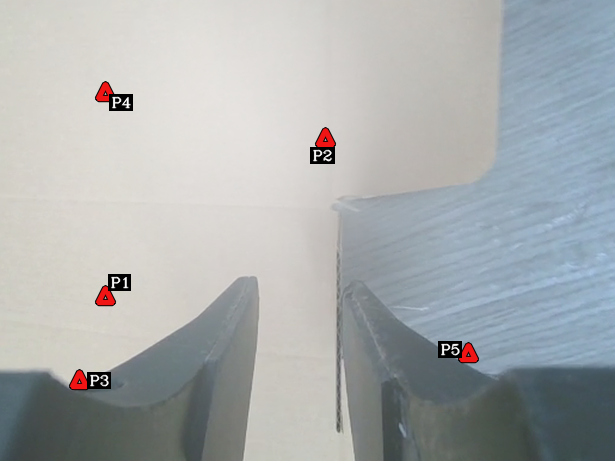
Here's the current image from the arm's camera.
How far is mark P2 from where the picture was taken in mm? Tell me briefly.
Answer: About 189 millimeters.
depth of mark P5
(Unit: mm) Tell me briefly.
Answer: I'd say 188 millimeters.
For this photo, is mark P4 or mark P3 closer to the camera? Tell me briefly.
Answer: Should be mark P4.
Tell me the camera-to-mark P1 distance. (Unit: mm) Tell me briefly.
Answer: It's 233 millimeters away.
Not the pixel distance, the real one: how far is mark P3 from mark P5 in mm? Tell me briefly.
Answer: Just about 180 millimeters.
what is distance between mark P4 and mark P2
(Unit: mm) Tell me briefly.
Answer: I get 96 millimeters.
